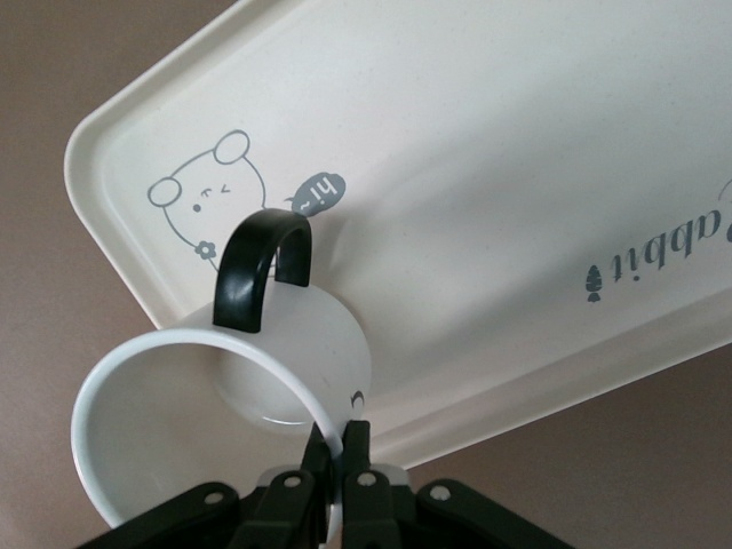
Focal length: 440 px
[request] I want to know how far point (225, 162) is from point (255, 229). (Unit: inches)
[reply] 2.8 inches.
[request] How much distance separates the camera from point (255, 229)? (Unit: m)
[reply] 0.147 metres.
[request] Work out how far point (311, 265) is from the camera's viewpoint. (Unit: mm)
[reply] 211 millimetres.
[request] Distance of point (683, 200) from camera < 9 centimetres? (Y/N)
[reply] N.
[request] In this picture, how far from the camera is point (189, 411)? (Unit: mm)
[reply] 195 millimetres.
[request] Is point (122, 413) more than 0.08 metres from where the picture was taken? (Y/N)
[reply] Y.
